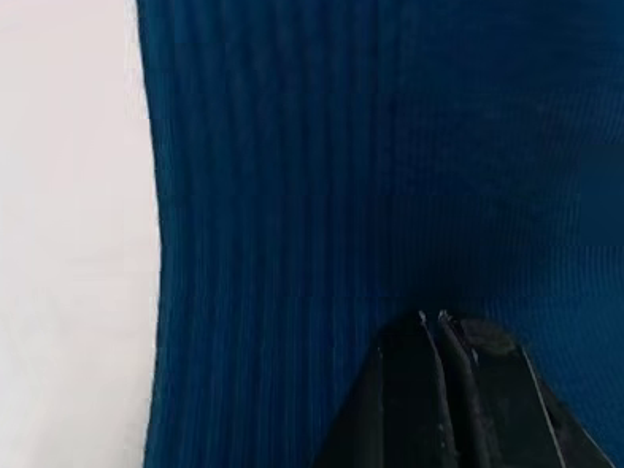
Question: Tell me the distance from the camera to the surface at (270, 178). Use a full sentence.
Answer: The surface at (270, 178) has a depth from the camera of 84mm.

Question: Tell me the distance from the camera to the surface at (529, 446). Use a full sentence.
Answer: The surface at (529, 446) has a depth from the camera of 60mm.

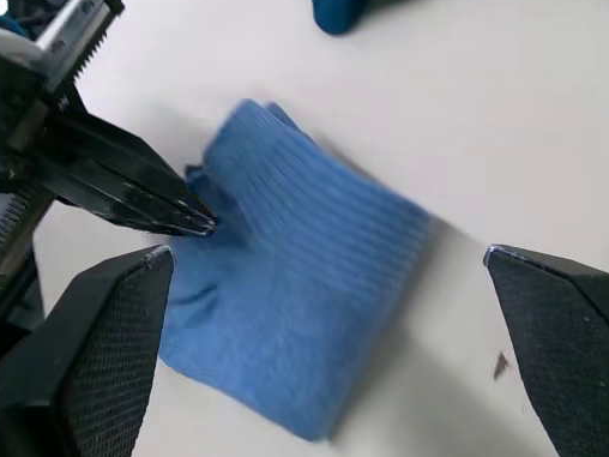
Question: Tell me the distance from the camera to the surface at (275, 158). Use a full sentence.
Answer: The surface at (275, 158) has a depth from the camera of 176mm.

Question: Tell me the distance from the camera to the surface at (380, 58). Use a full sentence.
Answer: The surface at (380, 58) has a depth from the camera of 206mm.

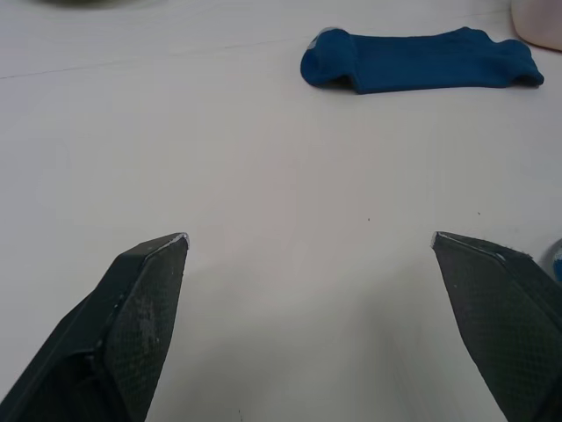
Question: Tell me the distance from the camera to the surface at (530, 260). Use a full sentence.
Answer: The surface at (530, 260) has a depth from the camera of 71mm.

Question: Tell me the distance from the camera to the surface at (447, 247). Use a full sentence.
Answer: The surface at (447, 247) has a depth from the camera of 93mm.

